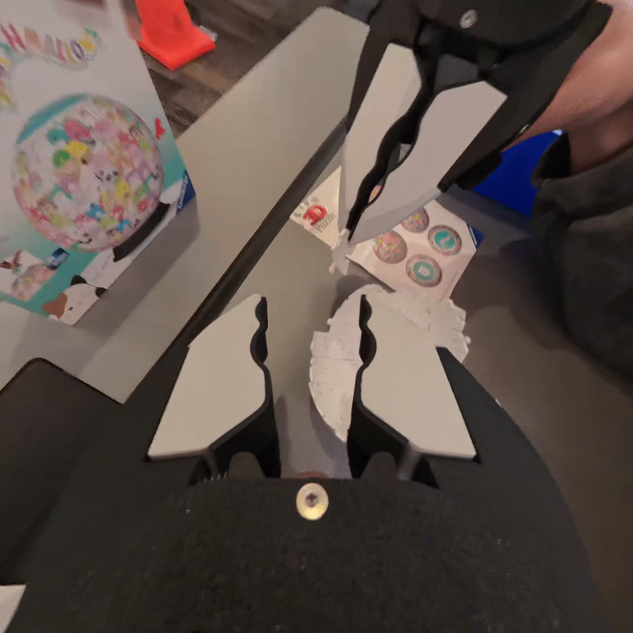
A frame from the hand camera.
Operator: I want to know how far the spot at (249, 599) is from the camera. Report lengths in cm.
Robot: Around 3.8 cm.
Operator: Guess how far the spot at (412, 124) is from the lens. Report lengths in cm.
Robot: Around 14.2 cm.
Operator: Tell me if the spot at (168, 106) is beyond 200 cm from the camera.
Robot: No.
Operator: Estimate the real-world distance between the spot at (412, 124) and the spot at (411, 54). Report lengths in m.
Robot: Around 0.027 m.
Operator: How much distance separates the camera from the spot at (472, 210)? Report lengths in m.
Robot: Around 0.360 m.
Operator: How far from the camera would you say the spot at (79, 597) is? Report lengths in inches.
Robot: Around 1.5 in.
